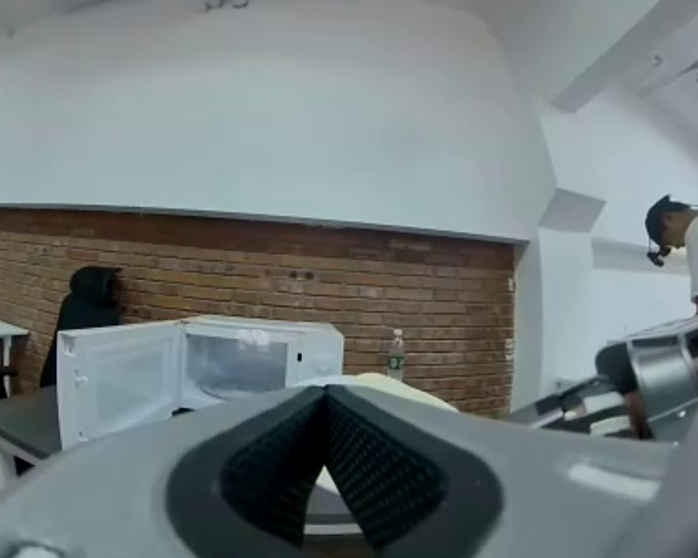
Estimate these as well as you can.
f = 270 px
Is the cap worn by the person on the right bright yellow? No, it's dark.
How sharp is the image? It is somewhat soft and lacks fine detail.
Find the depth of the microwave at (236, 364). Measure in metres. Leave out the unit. 0.93
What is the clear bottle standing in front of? A brick wall
